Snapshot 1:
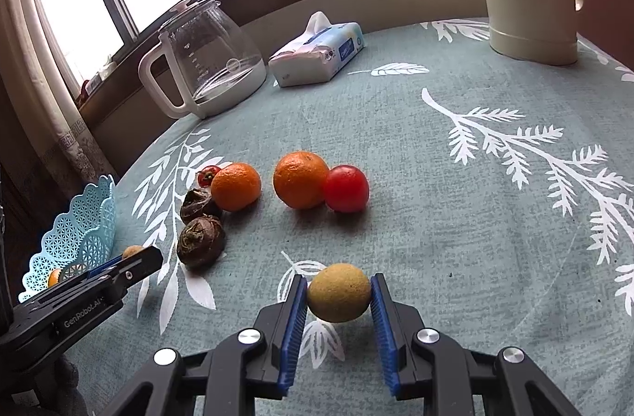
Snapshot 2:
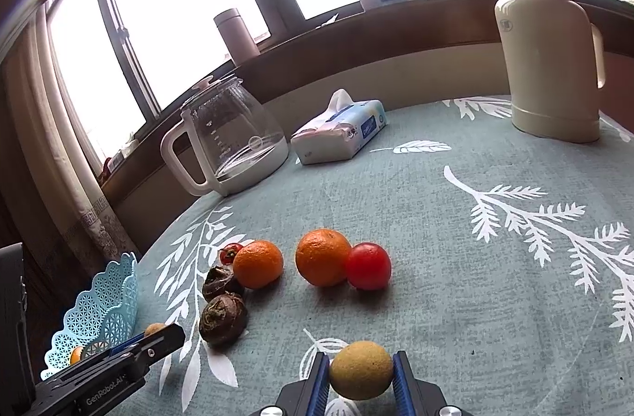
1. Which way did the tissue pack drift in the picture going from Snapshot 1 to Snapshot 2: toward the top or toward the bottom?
toward the bottom
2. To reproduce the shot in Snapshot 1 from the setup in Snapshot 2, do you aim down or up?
down
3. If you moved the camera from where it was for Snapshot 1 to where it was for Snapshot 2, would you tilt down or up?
up
